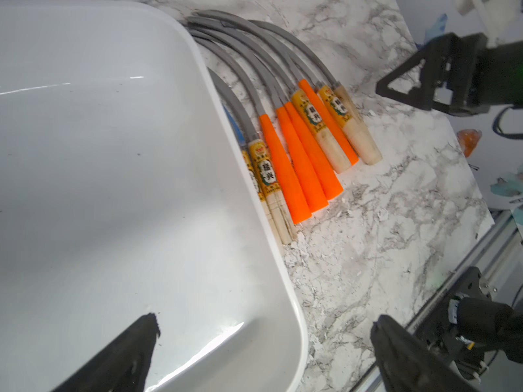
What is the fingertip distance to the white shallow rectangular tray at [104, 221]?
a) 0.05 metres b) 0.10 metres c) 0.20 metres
c
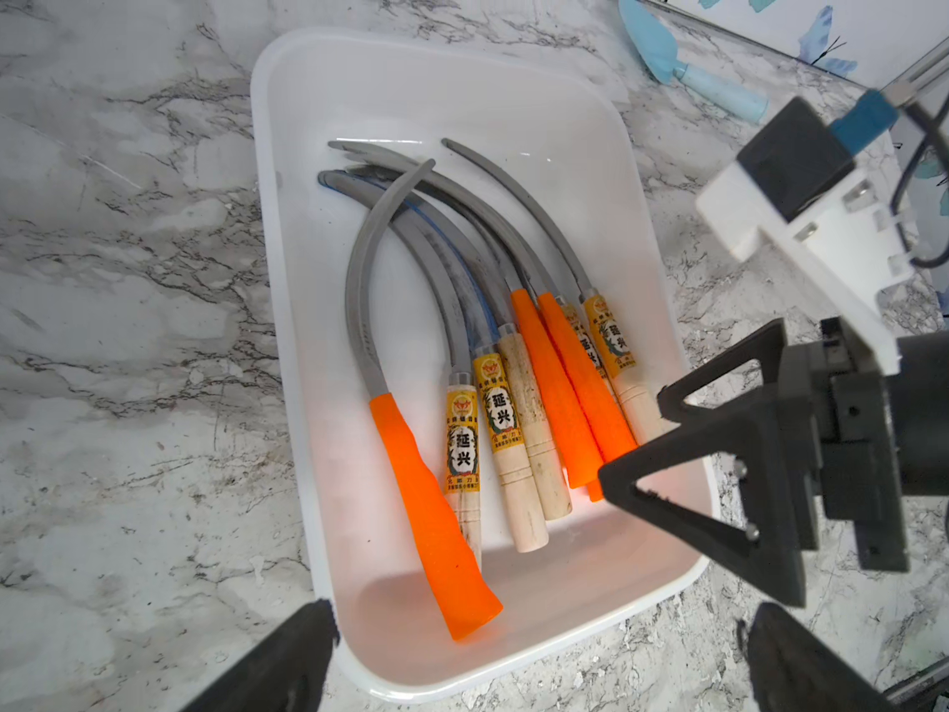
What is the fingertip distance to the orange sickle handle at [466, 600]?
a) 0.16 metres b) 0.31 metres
a
